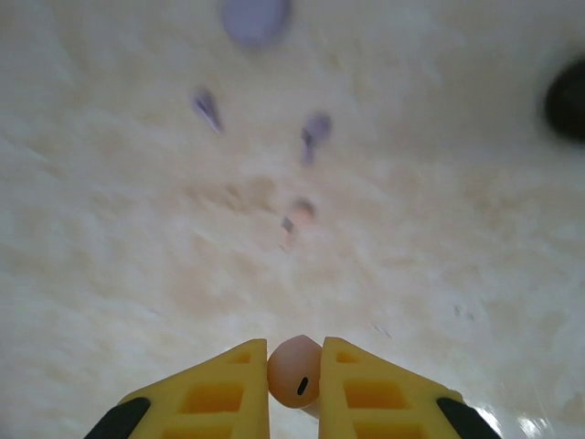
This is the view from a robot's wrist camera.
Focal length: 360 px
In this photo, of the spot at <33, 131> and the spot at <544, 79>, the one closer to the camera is the spot at <544, 79>.
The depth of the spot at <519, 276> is 21.2 centimeters.
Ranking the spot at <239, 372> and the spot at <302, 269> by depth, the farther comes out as the spot at <302, 269>.
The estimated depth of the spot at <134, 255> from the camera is 30.1 centimeters.
